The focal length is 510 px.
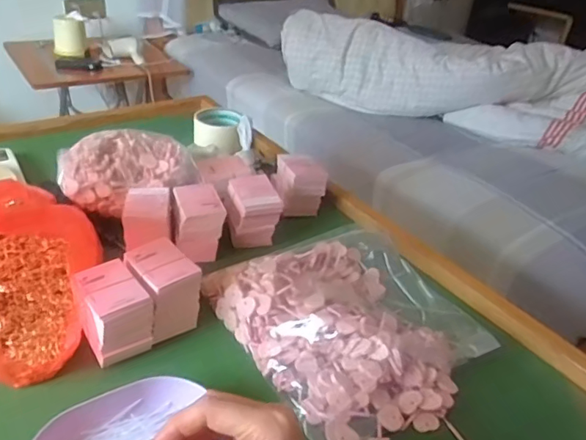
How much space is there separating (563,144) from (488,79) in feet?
0.81

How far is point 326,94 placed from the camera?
4.915 ft

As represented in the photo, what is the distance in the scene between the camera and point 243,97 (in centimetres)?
165.5

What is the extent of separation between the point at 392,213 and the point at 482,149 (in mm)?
363

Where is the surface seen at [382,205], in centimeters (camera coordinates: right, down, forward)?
(21.5, -3.6, 127.2)

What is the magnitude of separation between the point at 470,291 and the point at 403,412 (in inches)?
7.20

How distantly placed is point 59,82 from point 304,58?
0.81 metres

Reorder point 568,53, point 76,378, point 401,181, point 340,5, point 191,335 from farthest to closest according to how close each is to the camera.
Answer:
1. point 340,5
2. point 568,53
3. point 401,181
4. point 191,335
5. point 76,378

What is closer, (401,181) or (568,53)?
(401,181)

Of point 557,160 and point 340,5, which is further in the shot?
point 340,5

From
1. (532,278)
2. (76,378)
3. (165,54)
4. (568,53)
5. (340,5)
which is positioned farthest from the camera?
(340,5)

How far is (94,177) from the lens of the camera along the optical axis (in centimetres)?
57.5

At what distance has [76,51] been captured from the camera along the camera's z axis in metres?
1.74

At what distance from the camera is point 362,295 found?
554 mm

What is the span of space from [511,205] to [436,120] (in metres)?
0.45

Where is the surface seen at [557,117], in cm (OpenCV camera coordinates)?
(65.1, -25.5, 132.5)

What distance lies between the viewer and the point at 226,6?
206.8 centimetres

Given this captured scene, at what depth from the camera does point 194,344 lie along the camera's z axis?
0.48 metres

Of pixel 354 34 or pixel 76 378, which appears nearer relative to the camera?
pixel 76 378

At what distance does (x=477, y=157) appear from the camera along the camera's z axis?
1438 mm

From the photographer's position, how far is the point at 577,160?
1.25 meters

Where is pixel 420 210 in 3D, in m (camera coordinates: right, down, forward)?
(0.288, -0.022, 1.197)

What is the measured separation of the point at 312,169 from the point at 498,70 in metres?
0.85
